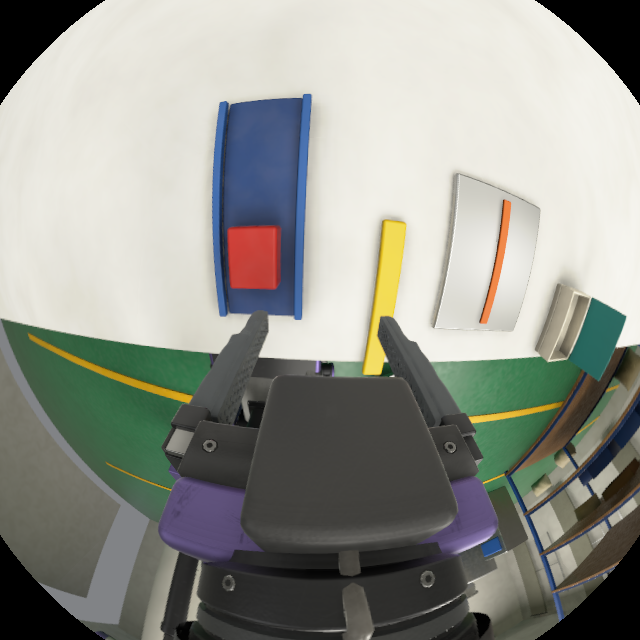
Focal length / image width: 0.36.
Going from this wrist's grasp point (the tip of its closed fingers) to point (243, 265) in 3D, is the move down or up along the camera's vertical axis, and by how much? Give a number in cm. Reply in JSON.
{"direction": "up", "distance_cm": 6.2}

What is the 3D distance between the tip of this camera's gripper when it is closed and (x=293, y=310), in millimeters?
132

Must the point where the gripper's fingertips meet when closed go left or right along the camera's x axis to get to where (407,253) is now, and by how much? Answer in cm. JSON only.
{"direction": "right", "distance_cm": 10.8}

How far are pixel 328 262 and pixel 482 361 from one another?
5.065 ft

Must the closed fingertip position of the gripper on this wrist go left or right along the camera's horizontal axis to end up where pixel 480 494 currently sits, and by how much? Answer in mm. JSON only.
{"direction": "right", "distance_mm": 37}

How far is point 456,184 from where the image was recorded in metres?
0.223

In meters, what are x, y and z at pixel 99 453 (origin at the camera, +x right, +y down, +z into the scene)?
(-3.899, 2.361, 2.268)

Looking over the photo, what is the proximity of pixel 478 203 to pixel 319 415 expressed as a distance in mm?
329

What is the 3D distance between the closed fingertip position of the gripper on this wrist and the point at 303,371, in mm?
481

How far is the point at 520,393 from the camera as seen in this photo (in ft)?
4.856

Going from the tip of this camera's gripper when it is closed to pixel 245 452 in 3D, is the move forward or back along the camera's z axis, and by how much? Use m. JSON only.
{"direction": "back", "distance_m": 0.117}

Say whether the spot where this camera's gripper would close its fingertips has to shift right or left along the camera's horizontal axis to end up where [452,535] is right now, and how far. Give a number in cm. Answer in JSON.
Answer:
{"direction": "right", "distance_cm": 2.6}

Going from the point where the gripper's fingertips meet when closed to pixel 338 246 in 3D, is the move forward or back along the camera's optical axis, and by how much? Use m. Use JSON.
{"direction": "forward", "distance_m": 0.101}

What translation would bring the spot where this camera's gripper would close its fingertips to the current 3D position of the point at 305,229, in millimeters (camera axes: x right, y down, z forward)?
(-20, -110, 92)

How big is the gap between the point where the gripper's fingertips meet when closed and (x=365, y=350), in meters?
0.173

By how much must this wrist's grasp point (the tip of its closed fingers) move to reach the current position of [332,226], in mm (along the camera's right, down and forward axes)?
(12, -113, 91)

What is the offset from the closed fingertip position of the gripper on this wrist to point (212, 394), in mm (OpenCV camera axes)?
(-46, 27, -86)

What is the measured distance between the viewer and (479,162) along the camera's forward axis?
21.1cm

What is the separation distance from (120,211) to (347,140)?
1.114 feet

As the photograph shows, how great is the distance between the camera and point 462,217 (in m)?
0.238
